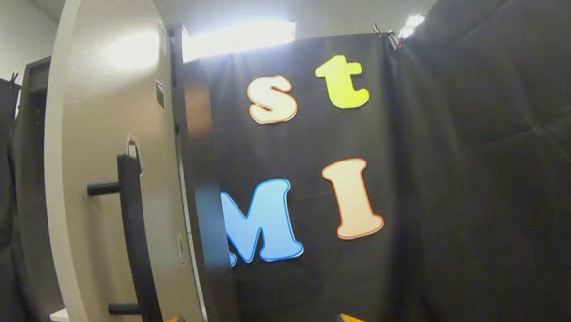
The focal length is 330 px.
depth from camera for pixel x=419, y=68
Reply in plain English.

The camera is 40.9 in from pixel x=419, y=68.

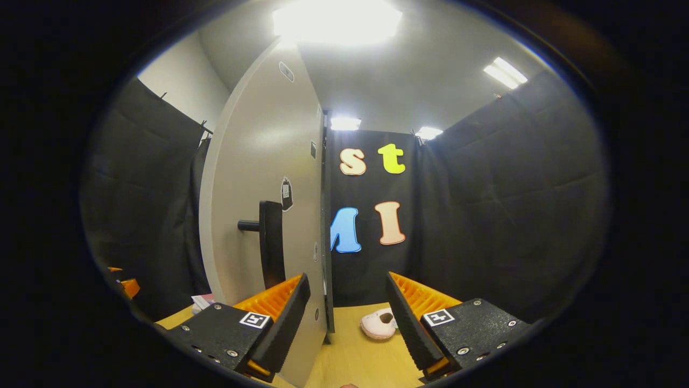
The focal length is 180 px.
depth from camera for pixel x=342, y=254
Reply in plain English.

The camera is 37.2 in from pixel x=342, y=254.

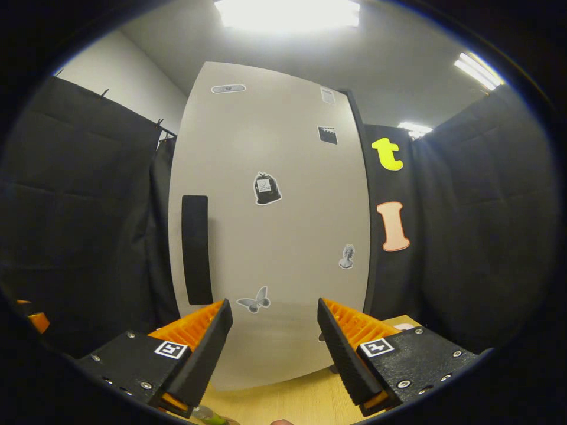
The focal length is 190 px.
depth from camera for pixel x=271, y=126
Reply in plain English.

The camera is 11.3 in from pixel x=271, y=126.

